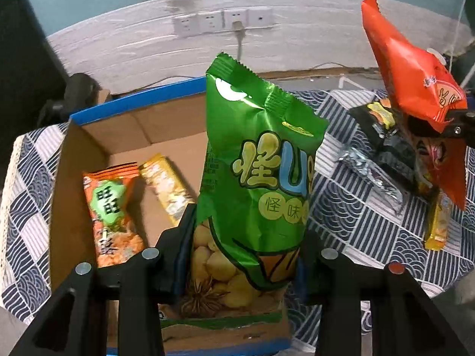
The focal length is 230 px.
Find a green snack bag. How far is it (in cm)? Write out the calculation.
Pixel: (265, 138)
Edge pixels: (201, 184), (308, 196)
Apparent span = √((308 - 201)² + (196 - 184)²) = 108 px
True span ≈ 4.2 cm
Distance = focal length × true span / apparent span = 230 × 4.2 / 108 = 8.9 cm
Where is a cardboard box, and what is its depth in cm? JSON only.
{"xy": [163, 119], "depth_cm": 32.3}
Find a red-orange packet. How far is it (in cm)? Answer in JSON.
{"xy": [421, 88], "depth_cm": 8.7}
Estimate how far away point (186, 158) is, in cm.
34.6
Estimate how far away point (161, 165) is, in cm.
31.0
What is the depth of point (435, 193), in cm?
27.3
